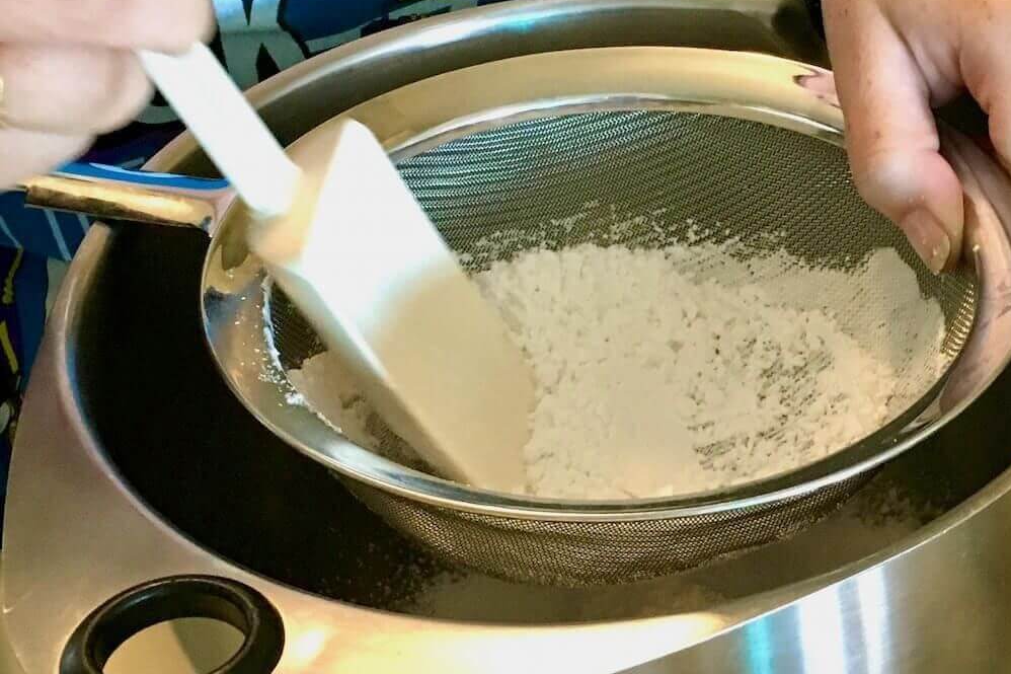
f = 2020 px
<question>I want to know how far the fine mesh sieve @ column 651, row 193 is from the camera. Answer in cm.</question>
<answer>55.1 centimeters</answer>
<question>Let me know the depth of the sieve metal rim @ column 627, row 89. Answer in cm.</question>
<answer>51.7 centimeters</answer>
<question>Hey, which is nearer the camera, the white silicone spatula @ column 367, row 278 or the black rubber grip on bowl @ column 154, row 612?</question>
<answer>the black rubber grip on bowl</answer>
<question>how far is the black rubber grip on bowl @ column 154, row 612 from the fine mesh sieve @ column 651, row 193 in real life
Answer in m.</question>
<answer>0.219 meters</answer>
